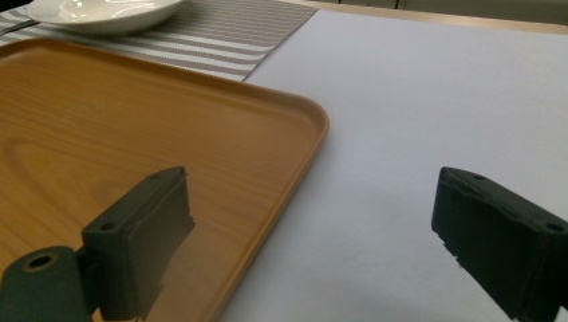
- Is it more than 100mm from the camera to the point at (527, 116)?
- yes
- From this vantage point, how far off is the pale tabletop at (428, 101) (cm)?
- 23.5cm
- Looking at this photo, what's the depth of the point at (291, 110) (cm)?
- 22.2cm
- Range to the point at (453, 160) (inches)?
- 7.4in
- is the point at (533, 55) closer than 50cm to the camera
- yes
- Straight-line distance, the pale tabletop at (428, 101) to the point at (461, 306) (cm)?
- 16.0cm
